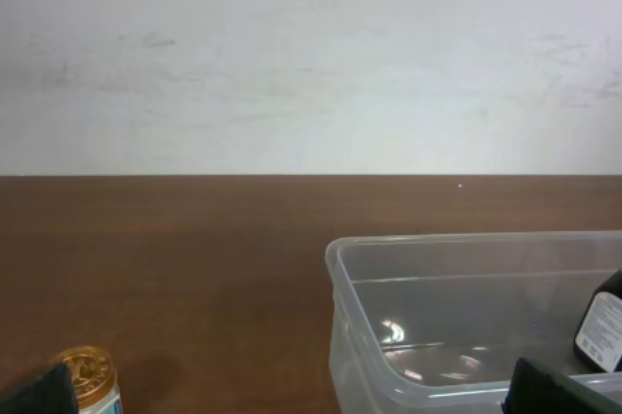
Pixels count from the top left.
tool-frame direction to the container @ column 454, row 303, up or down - Down.
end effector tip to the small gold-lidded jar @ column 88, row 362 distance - 7.8 inches.
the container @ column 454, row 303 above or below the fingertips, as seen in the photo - Above.
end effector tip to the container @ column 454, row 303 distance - 10.5 inches.
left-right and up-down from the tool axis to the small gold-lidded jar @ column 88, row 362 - Left 4.6 inches / down 4.2 inches.
